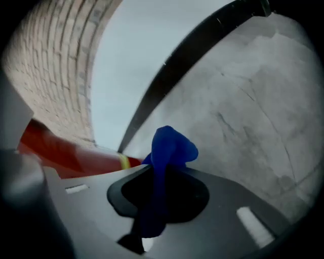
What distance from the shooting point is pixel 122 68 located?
246 millimetres

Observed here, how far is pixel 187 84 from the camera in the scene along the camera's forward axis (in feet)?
0.797

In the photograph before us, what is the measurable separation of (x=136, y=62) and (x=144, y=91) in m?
0.130

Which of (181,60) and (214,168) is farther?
(181,60)

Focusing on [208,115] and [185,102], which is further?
[185,102]

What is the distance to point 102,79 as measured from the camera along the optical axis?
0.272m

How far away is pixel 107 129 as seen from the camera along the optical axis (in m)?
0.568

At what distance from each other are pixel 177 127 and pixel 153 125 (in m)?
0.163

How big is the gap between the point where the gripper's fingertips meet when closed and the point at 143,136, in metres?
0.361

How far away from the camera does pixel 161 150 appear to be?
0.315 feet

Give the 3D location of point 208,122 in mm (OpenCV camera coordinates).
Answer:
(114, -11, 167)

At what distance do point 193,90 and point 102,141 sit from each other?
98.1cm

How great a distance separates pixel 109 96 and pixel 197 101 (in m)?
0.413

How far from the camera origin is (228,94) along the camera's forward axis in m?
0.130

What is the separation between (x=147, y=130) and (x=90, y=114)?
1.491 ft

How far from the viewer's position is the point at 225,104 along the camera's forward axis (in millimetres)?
136

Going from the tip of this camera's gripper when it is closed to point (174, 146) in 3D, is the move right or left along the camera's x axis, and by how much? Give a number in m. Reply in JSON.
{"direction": "right", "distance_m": 0.026}

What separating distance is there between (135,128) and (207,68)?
52.2cm

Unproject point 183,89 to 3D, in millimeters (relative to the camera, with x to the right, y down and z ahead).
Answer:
(83, -138, 255)

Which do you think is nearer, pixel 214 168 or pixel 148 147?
pixel 214 168

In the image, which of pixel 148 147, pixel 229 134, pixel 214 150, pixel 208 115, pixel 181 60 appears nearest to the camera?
pixel 229 134

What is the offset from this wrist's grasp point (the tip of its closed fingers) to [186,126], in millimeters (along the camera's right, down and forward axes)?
(83, -55, 112)

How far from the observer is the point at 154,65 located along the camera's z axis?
244mm

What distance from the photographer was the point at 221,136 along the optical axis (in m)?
0.135

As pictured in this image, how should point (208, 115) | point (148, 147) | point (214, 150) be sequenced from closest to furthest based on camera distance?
point (214, 150), point (208, 115), point (148, 147)

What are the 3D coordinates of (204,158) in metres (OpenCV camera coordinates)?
(0.100, 0.073, 0.153)

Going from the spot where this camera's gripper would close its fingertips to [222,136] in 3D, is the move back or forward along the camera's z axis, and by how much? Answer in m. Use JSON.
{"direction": "forward", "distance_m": 0.026}
